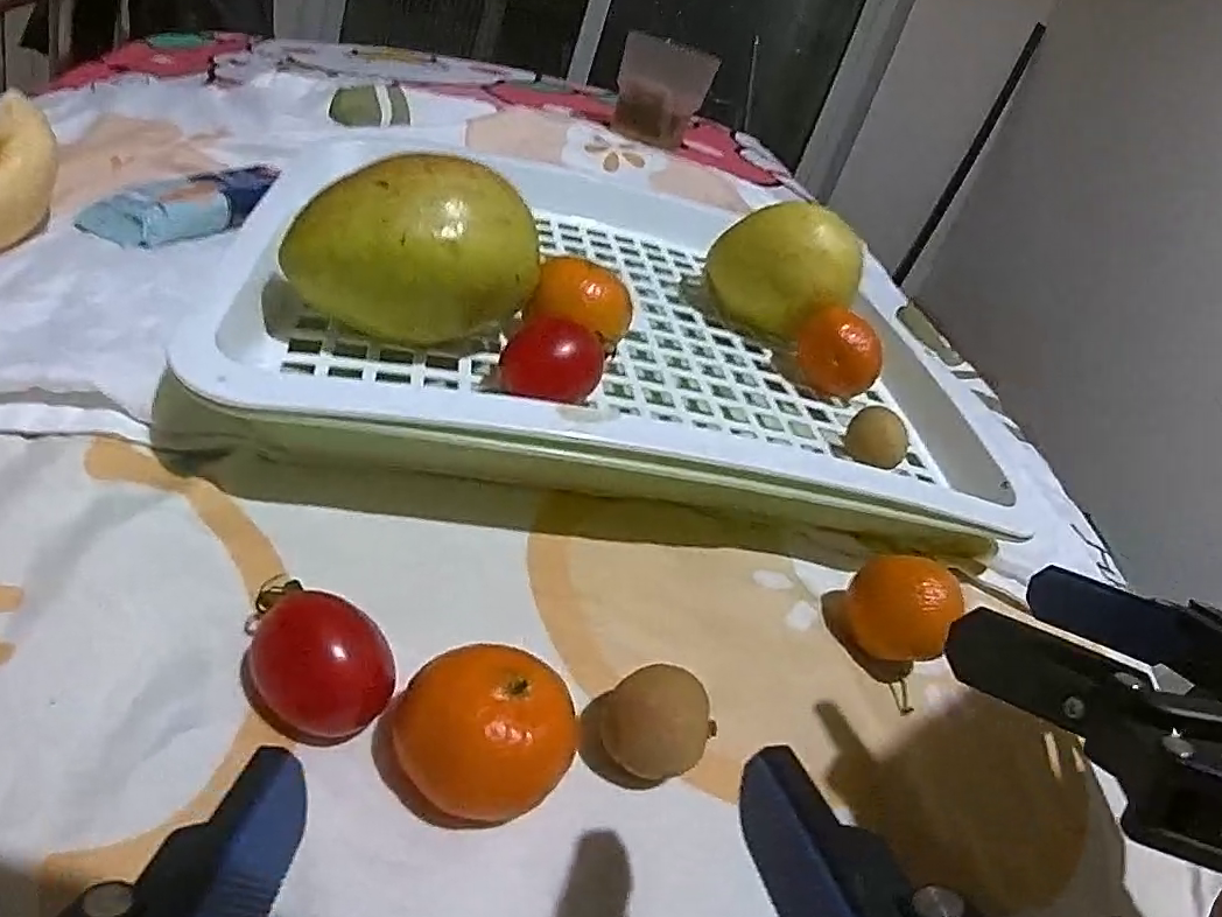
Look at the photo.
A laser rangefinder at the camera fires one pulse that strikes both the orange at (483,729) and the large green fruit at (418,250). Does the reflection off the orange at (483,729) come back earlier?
yes
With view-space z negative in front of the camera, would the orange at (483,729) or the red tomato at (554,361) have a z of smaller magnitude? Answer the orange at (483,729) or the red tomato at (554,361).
the orange
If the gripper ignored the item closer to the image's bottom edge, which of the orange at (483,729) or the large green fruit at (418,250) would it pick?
the large green fruit
